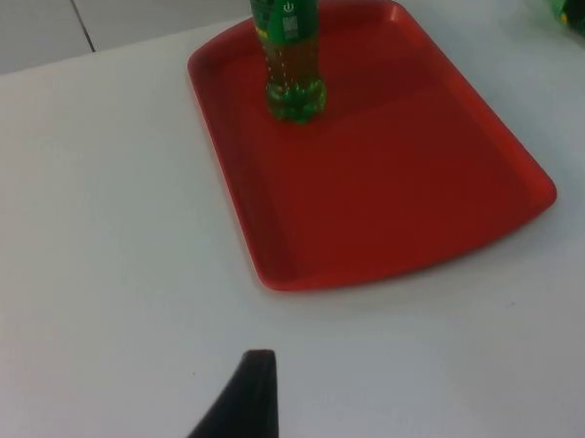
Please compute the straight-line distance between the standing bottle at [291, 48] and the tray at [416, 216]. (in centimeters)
18.2 centimeters
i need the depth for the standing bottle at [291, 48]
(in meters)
0.528 meters
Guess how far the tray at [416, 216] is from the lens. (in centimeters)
50.8 centimeters
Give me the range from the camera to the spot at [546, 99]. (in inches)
23.2 inches
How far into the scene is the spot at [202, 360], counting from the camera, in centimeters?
44.3 centimeters
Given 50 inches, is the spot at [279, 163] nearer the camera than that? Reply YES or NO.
YES
